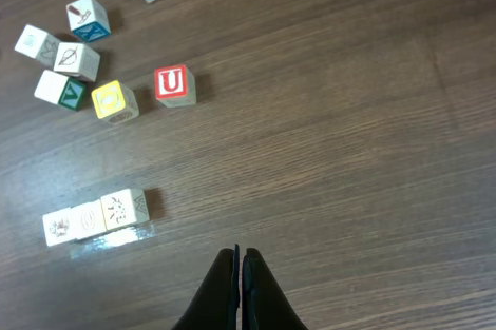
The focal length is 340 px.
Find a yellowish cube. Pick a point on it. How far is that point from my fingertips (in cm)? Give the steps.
Where the fingertips would meet: at (238, 265), depth ≈ 9.5 cm
Yellowish cube: at (114, 101), depth ≈ 32.1 cm
Ahead = object depth - fingertip depth = 32.1 - 9.5 = 22.6 cm
Right of the fingertips ≈ -11.7 cm
Down from the fingertips ≈ -7.0 cm
Distance = √(ahead² + right² + down²) = √(22.6² + (-11.7)² + (-7.0)²) = 26.4 cm
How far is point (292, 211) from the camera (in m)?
0.304
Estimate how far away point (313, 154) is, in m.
0.310
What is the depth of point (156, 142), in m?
0.339
